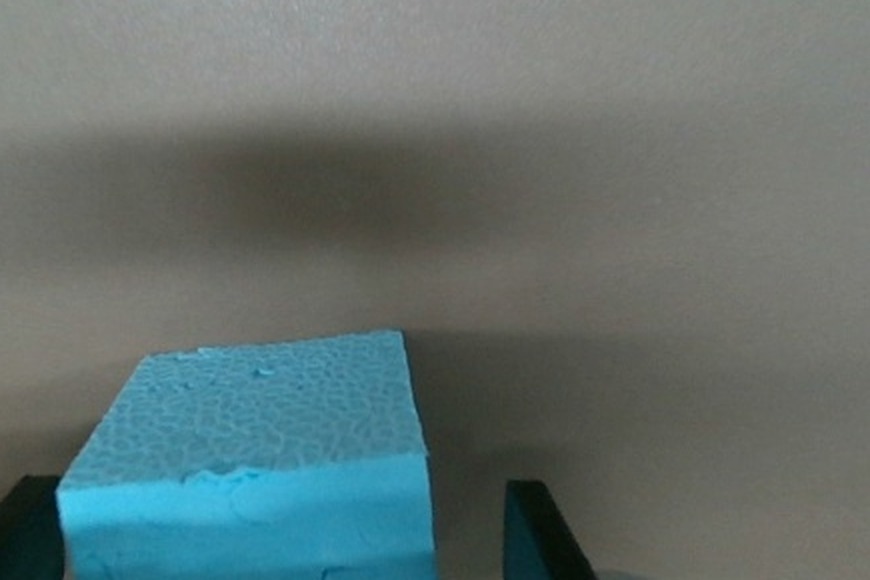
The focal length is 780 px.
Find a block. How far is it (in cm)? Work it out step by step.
Position in the image: (245, 499)
Opposite edges: (66, 537), (428, 502)
Apparent size = √((428 - 66)² + (537 - 502)²) = 364 px
Physical size ≈ 5.6 cm
Distance = focal length × physical size / apparent size = 780 × 5.6 / 364 = 12.0 cm
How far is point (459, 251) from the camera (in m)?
0.171
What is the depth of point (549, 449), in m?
0.180
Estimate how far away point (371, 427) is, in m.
0.129
